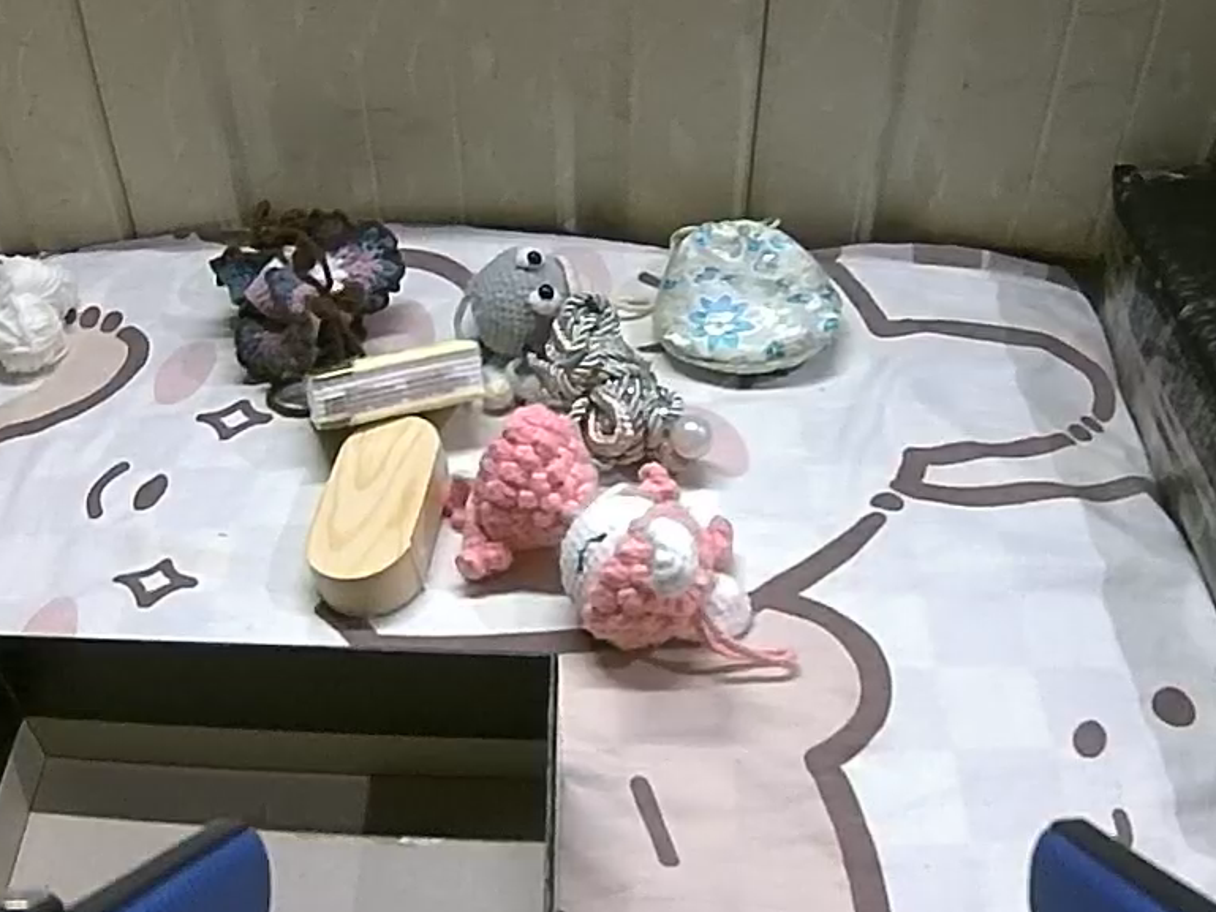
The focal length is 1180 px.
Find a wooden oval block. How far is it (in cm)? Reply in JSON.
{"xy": [383, 495], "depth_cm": 44.7}
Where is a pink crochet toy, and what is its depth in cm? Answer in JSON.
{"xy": [647, 560], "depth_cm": 39.6}
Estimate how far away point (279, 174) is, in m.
0.580
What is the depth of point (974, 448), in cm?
51.4
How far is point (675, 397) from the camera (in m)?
0.486
